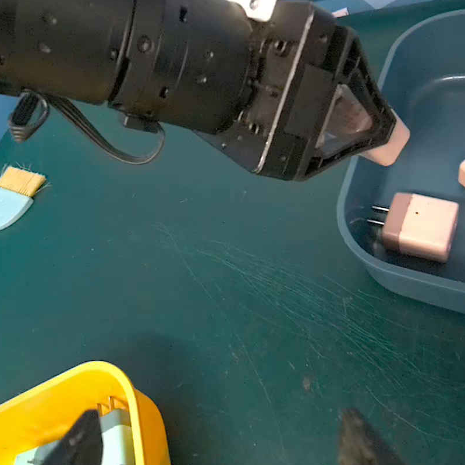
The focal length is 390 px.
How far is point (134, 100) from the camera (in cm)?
15.8
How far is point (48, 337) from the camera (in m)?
0.44
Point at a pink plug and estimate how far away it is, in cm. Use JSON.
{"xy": [418, 226], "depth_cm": 30.6}
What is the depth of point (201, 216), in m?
0.44
